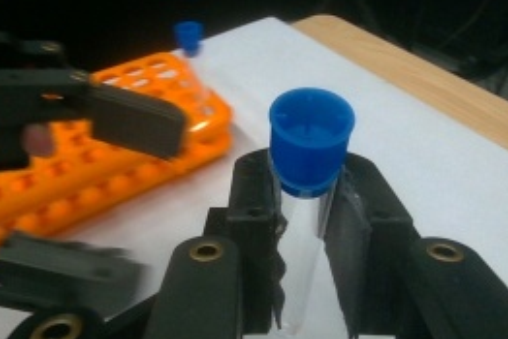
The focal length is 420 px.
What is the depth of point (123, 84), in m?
0.36
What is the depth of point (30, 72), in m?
0.16
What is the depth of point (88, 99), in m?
0.17
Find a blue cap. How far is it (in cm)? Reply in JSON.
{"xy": [309, 113], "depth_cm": 7.3}
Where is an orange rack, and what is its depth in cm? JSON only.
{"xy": [47, 196], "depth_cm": 27.4}
